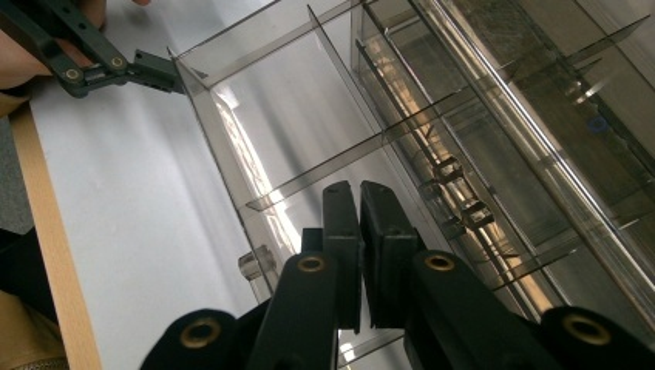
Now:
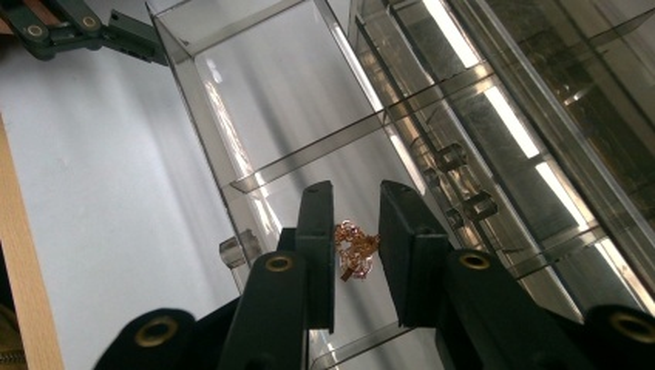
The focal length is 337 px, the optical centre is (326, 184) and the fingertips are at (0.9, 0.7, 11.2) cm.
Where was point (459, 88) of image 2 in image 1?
[456, 105]
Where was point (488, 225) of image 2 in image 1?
[488, 232]
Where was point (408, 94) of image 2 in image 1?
[409, 112]
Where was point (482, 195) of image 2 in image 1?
[480, 204]
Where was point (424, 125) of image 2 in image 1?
[423, 140]
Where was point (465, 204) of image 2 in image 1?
[464, 213]
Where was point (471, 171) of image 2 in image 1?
[469, 182]
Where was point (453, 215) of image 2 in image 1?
[455, 223]
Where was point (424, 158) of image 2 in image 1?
[426, 168]
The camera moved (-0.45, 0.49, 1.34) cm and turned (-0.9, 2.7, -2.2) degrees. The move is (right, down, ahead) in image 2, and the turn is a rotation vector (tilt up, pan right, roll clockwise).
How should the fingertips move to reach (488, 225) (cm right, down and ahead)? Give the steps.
Match in image 1: (488, 232)
Lens distortion: small
Without the rotation = (488, 232) rotated by (0.9, -2.7, 2.2) degrees = (467, 231)
Parallax in x = 467 - 488 = -21 px
Pixels from centre = 467 - 326 = 141 px
Depth = (focal length × move right - pixels from centre × move ahead) / parallax = (337 × (-0.45) - 141 × 1.34) / (-21) = (-151.65 - 188.94) / (-21) = -340.59 / (-21) = 16.2 cm
Right of the camera = (x - centre x) × depth / focal length = (488 - 326) × 16.2 / 337 = 7.8 cm
Down from the camera = (y - centre y) × depth / focal length = (225 - 184) × 16.2 / 337 = 2.0 cm
Offset = (right, down, depth) - fingertips = (7.8, 2.0, 16.2) - (0.9, 0.7, 11.2) = (6.9, 1.3, 5.0) cm
Between the fingers? no
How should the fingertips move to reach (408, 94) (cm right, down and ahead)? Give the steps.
Match in image 1: (409, 112)
Lens distortion: small
Without the rotation = (409, 112) rotated by (0.9, -2.7, 2.2) degrees = (395, 110)
Parallax in y = 110 - 94 = 16 px
Pixels from centre = 110 - 184 = -74 px
Depth = (focal length × move down - pixels from centre × move ahead) / parallax = (337 × 0.49 - (-74) × 1.34) / 16 = (165.13 - (-99.16)) / 16 = 264.29 / 16 = 16.5 cm
Right of the camera = (x - centre x) × depth / focal length = (408 - 326) × 16.5 / 337 = 4.0 cm
Down from the camera = (y - centre y) × depth / focal length = (94 - 184) × 16.5 / 337 = -4.4 cm
Offset = (right, down, depth) - fingertips = (4.0, -4.4, 16.5) - (0.9, 0.7, 11.2) = (3.1, -5.1, 5.3) cm
Between the fingers? no
